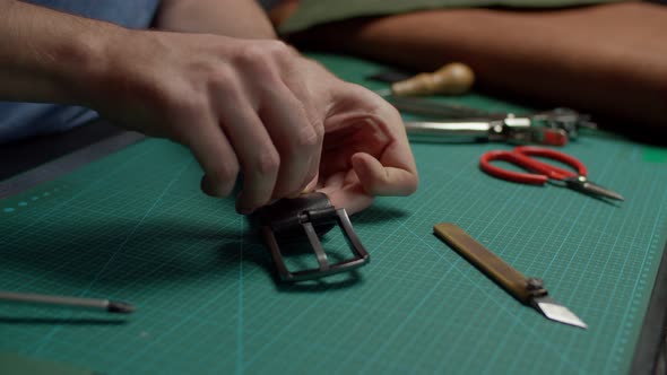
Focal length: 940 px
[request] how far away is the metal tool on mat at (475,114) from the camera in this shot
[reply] 27 in
